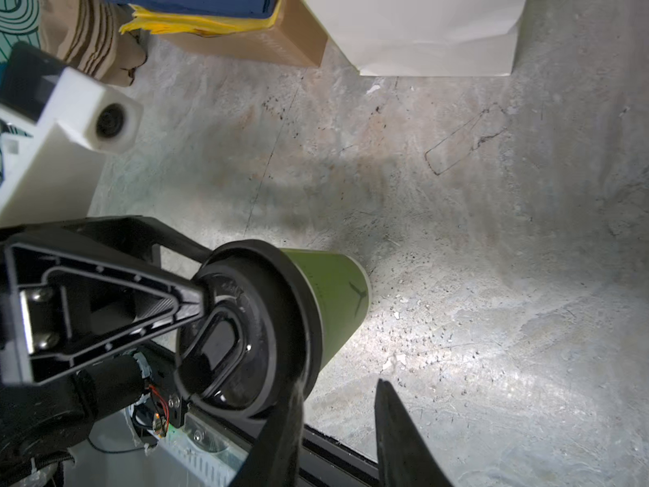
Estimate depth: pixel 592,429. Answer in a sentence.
It's 0.155 metres away.
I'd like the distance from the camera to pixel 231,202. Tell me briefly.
0.308 metres from the camera.
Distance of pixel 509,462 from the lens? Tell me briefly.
Close to 0.177 metres.
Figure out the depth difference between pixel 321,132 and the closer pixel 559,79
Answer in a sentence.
Pixel 321,132 sits 0.088 metres further back.
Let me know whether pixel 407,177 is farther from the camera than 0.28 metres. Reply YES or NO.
NO
